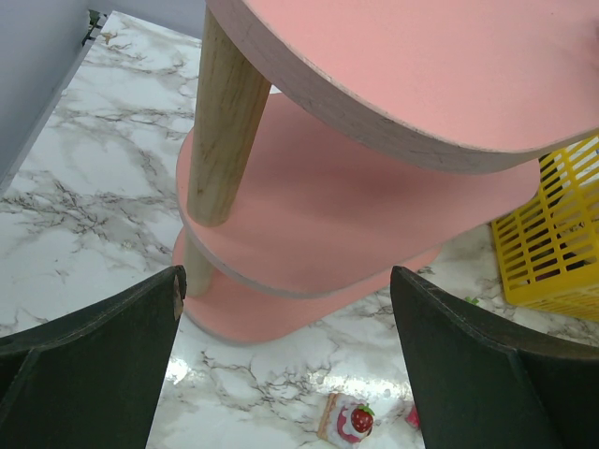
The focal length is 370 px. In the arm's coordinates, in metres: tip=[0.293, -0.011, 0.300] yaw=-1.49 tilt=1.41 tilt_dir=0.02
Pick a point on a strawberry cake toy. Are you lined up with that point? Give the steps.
Strawberry cake toy: pixel (348, 418)
Spot straight below the gripper: (211, 375)
Gap right in the image ≈ 0.130 m
Gap up in the image ≈ -0.042 m
Image right, in the arm's axes = (cos(yaw), sin(yaw)) = (cos(-1.49), sin(-1.49)) = (0.081, -0.997)
Image up, in the arm's axes = (-sin(yaw), cos(yaw)) = (0.997, 0.081)
Move = gap right · image right + gap up · image up = 0.130 · (0.081, -0.997) + (-0.042) · (0.997, 0.081) = (-0.031, -0.133) m
New position = tip + move = (0.293, -0.011) + (-0.031, -0.133) = (0.262, -0.144) m
Distance to move = √((-0.031)² + (-0.133)²) = 0.137 m
Lined up (within 0.02 m)? 0.137 ≥ 0.02, so no
